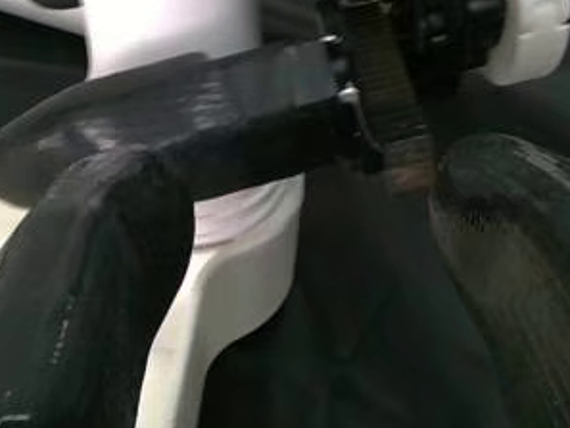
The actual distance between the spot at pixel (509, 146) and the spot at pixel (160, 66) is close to 0.073 meters.
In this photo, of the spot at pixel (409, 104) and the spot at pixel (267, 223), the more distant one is the spot at pixel (267, 223).
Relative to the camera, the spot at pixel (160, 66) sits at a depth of 0.142 meters.
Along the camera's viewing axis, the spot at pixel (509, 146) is 0.092 meters out.
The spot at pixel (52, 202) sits 0.080 meters from the camera.
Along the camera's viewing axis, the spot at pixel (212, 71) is 0.137 meters out.
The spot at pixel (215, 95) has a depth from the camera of 0.136 meters.
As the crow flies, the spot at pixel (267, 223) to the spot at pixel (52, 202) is 0.110 meters.
